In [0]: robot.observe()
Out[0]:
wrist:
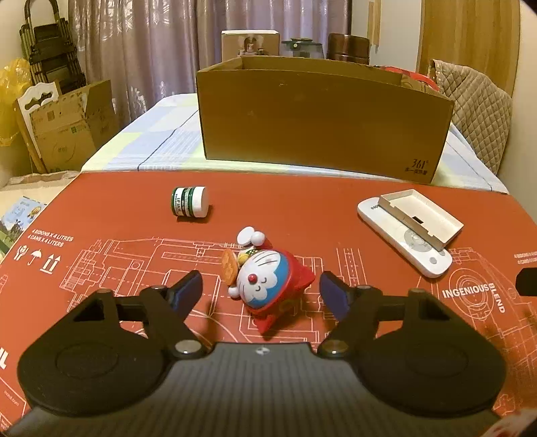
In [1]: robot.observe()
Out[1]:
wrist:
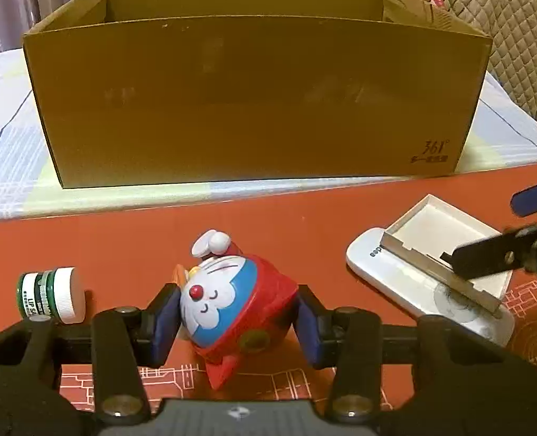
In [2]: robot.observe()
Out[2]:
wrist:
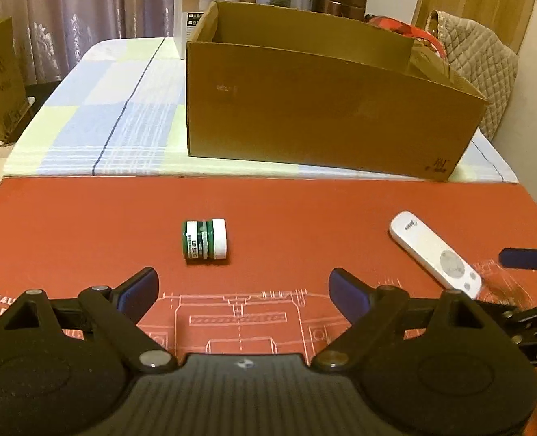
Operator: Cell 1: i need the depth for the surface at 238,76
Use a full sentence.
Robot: The distance between the lens and the surface at 238,76 is 9.5in.
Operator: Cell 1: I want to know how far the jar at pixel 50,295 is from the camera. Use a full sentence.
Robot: The camera sees the jar at pixel 50,295 at a depth of 7.1in.
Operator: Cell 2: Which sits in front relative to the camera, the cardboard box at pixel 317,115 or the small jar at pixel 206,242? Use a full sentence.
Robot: Out of the cardboard box at pixel 317,115 and the small jar at pixel 206,242, closest to the camera is the small jar.
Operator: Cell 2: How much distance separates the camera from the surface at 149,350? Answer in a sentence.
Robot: The distance between the camera and the surface at 149,350 comes out to 2.5in.
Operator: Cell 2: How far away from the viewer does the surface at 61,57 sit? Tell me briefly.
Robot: The surface at 61,57 sits 44.9in from the camera.
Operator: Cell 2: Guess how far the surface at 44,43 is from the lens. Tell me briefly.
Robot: The surface at 44,43 is at a depth of 41.0in.
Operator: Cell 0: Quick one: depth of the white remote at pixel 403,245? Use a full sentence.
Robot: From where the picture was taken, the white remote at pixel 403,245 is about 8.0in away.
